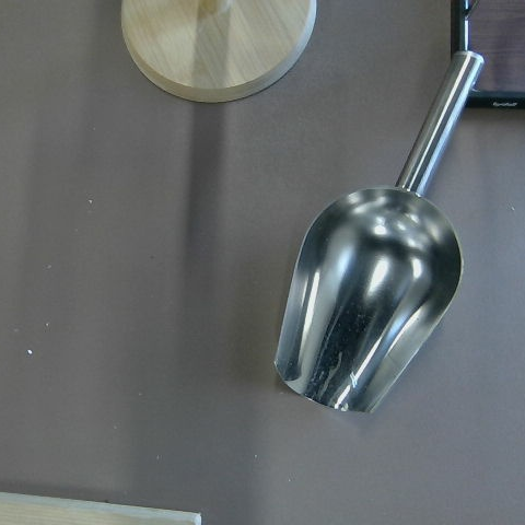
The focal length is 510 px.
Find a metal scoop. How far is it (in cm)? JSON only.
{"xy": [376, 278], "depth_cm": 33.0}
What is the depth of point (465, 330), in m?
0.341
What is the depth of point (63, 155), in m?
0.392
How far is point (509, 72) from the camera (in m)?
0.361
